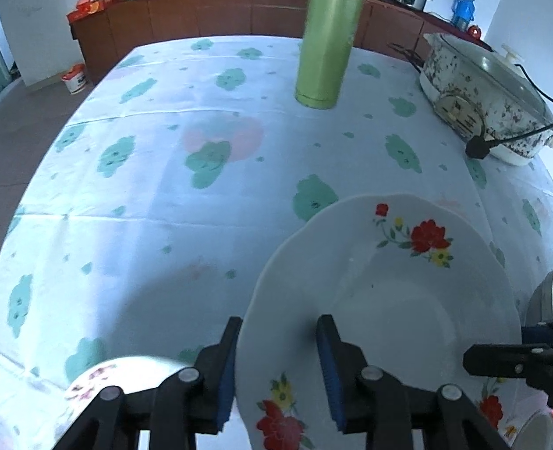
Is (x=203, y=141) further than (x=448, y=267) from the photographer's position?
Yes

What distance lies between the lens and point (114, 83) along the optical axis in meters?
0.369

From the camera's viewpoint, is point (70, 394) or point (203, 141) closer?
point (70, 394)

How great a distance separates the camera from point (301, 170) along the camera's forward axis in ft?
0.874

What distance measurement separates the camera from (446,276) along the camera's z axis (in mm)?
144

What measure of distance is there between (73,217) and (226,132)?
194 millimetres

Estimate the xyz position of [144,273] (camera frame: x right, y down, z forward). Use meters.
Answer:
(-0.110, 0.038, 0.201)

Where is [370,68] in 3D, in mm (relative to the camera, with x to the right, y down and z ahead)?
(173, -301, 424)

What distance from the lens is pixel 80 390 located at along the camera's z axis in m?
0.121

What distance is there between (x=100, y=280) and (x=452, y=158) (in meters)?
0.437

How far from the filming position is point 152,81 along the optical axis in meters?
0.362

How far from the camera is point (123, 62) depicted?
42.1cm

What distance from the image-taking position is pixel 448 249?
0.143m

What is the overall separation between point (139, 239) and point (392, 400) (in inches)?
8.86

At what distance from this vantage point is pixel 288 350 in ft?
0.364

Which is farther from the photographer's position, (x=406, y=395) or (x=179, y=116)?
(x=179, y=116)

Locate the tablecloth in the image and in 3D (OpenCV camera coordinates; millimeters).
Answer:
(149,202), at (-122, -24, 238)

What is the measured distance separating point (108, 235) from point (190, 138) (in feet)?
0.458
